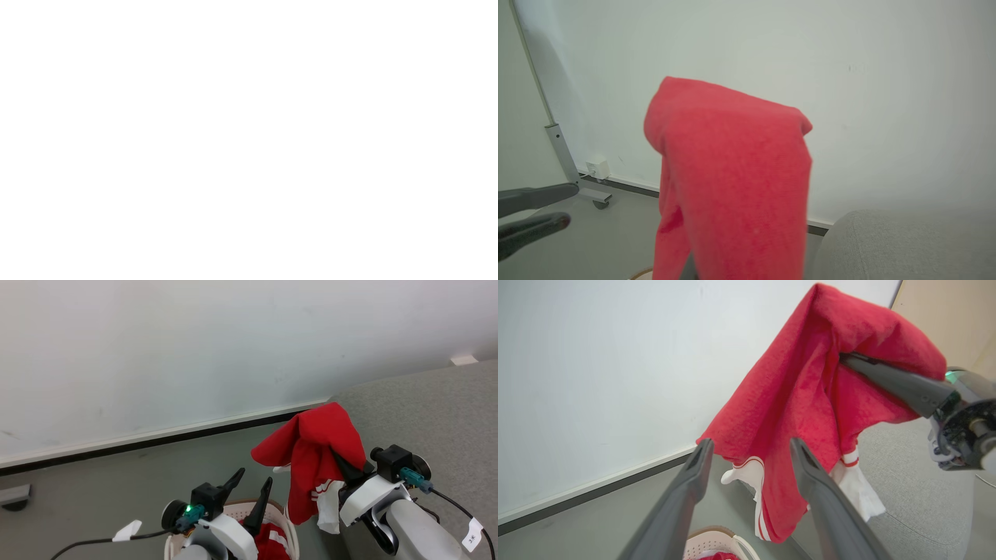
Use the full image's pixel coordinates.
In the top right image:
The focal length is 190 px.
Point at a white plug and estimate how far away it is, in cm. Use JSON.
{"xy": [597, 167], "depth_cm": 89.3}
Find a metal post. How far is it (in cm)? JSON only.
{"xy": [562, 155], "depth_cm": 75.9}
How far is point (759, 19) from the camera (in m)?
0.496
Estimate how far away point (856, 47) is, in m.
0.459
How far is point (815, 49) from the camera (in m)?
0.487
